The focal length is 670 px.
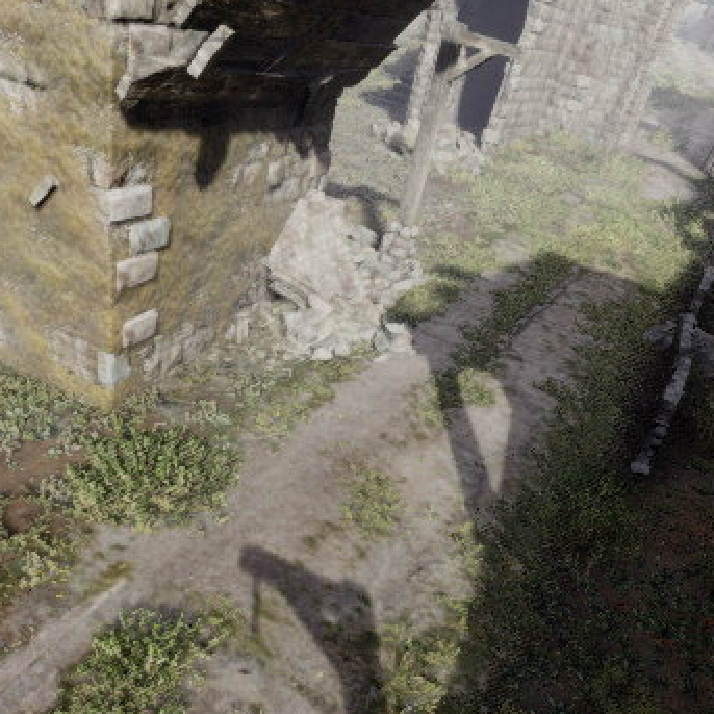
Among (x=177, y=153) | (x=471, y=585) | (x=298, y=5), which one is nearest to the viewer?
(x=471, y=585)

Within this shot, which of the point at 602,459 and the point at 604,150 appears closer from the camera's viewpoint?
the point at 602,459

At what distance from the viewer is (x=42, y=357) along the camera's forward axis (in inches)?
370

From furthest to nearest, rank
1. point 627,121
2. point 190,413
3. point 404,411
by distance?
point 627,121 > point 404,411 > point 190,413

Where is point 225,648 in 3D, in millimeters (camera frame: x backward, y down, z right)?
(-6211, 2901, -1305)

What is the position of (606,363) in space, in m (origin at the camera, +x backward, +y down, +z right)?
(-13.12, 0.21, 4.80)

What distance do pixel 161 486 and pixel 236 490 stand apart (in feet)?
3.01

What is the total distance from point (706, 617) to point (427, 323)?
7.07 metres

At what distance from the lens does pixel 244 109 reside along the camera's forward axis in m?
10.0

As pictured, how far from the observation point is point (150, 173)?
8573mm

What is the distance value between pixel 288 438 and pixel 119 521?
280 cm

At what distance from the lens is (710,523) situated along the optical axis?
9.57m

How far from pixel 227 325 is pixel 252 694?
6.99 meters

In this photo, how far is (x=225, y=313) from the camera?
37.5ft

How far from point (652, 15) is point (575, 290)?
15769 mm

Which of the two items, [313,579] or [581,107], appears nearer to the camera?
[313,579]

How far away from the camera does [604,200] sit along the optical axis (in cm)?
2195

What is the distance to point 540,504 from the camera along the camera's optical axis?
29.9ft

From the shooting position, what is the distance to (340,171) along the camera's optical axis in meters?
21.1

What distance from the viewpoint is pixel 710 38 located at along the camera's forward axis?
2709 inches

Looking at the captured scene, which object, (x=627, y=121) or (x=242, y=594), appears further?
(x=627, y=121)

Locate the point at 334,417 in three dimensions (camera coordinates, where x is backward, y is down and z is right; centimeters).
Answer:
(-990, 95, -35)

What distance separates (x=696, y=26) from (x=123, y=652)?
294 feet
